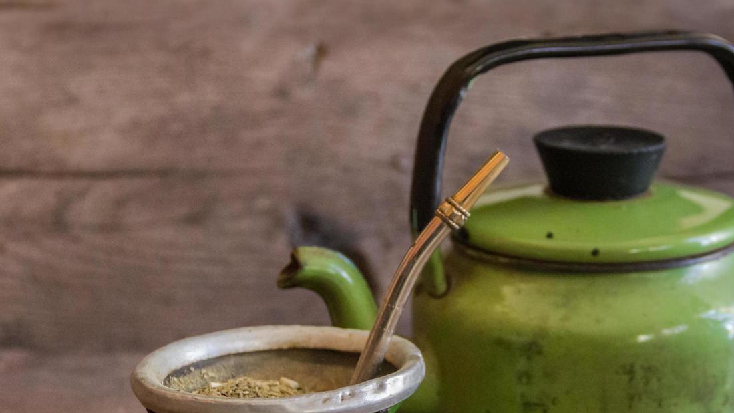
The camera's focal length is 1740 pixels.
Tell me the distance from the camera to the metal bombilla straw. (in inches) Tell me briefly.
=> Roughly 25.1 in from the viewpoint.
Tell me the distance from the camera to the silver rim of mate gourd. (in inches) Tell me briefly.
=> Roughly 23.3 in from the viewpoint.
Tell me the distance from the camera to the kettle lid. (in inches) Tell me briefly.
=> Roughly 27.9 in from the viewpoint.
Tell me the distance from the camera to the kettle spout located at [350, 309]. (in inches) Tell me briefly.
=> Roughly 28.4 in from the viewpoint.
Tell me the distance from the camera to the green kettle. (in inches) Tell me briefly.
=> Roughly 26.9 in from the viewpoint.
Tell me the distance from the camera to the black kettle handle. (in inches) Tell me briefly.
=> Roughly 27.6 in from the viewpoint.
